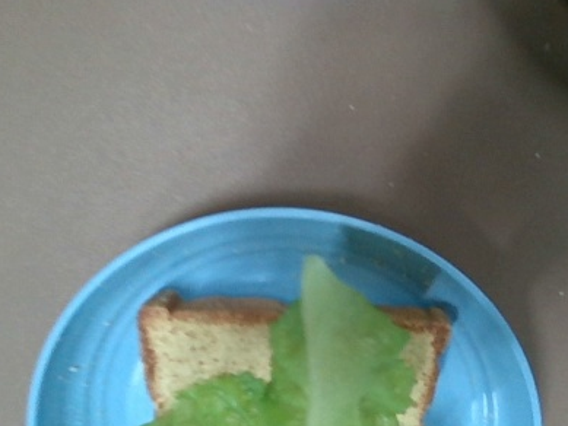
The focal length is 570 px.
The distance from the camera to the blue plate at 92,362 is 8.7 in.
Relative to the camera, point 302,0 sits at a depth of 8.0 in.
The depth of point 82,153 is 8.7 in.
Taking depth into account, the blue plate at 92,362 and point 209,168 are 3.4 in apart.
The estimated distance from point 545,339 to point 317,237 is 4.1 in.
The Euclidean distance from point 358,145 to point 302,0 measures 2.1 in.
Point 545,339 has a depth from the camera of 8.7 in.
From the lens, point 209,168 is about 8.6 in away.
